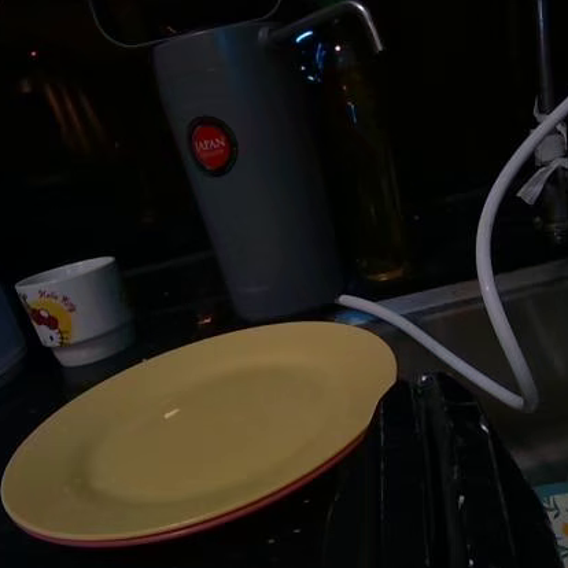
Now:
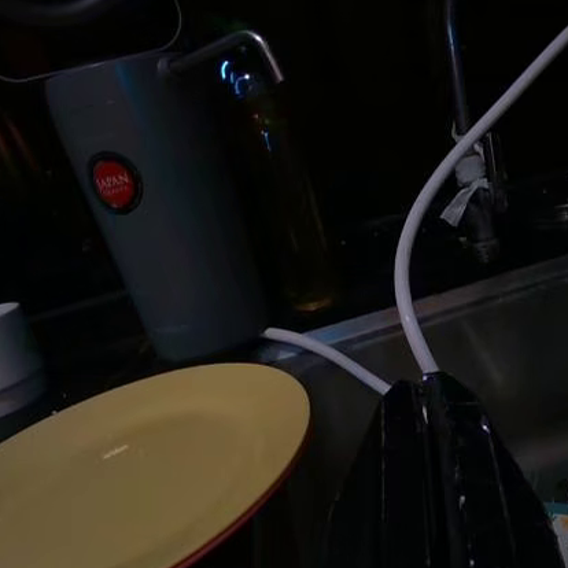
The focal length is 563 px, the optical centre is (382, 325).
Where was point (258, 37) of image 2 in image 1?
[361, 7]
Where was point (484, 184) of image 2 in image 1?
[565, 164]
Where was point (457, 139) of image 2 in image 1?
[541, 117]
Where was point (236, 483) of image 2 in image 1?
[325, 427]
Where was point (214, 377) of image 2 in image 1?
[298, 334]
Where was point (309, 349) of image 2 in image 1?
[381, 317]
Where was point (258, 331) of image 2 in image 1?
[333, 297]
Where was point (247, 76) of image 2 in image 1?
[338, 47]
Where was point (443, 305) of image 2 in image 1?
[514, 283]
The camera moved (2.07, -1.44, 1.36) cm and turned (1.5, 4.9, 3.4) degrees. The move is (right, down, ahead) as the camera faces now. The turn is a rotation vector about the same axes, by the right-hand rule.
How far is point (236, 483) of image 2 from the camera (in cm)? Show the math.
Match in image 1: (325, 427)
Lens distortion: small
Without the rotation = (325, 427) rotated by (-1.5, -4.9, -3.4) degrees = (282, 448)
Shift in x = 282 − 236 = 46 px
Pixels from centre = 282 − 382 = -100 px
Depth = (focal length × move right − pixels from centre × move ahead) ÷ shift = (563 × 2.07 − (-100) × 1.36) ÷ 46 = (1165.41 − (-136)) ÷ 46 = 1301.41 ÷ 46 = 28.3 cm
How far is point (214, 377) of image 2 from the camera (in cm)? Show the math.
Match in image 1: (298, 334)
Lens distortion: small
Without the rotation = (298, 334) rotated by (-1.5, -4.9, -3.4) degrees = (249, 356)
Shift in x = 249 − 214 = 35 px
Pixels from centre = 249 − 382 = -133 px
Depth = (focal length × move right − pixels from centre × move ahead) ÷ shift = (563 × 2.07 − (-133) × 1.36) ÷ 35 = (1165.41 − (-180.88)) ÷ 35 = 1346.29 ÷ 35 = 38.5 cm
